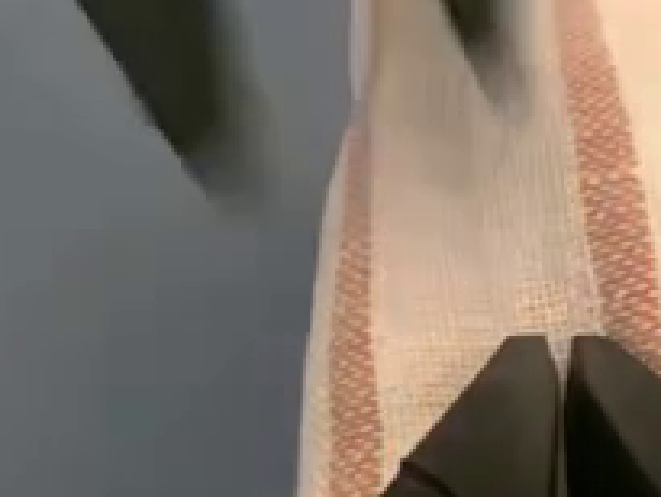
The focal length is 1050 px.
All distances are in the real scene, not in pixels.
spatial distance the point at 511,405 to the point at 565,195:
1.5 inches
viewer distance to the point at 565,195:
4.6 inches
camera range to the point at 614,137:
4.7 inches
the point at 607,363 camera distance:
3.7 inches
the point at 604,69 camera range:
5.0 inches
spatial distance the point at 614,137 to the point at 604,69:
0.5 inches
the point at 607,363 distance from the point at 598,450:
0.4 inches
